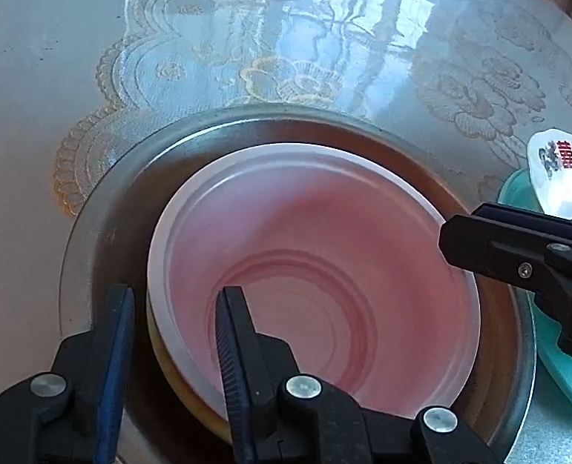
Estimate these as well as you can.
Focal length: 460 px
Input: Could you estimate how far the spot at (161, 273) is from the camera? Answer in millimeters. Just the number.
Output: 130
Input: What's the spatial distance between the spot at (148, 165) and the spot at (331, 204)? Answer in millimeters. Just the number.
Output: 75
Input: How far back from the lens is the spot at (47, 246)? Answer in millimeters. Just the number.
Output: 183
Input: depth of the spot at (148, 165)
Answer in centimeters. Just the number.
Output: 15.8
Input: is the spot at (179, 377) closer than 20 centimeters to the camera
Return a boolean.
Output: True
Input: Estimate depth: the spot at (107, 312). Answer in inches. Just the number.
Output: 4.0
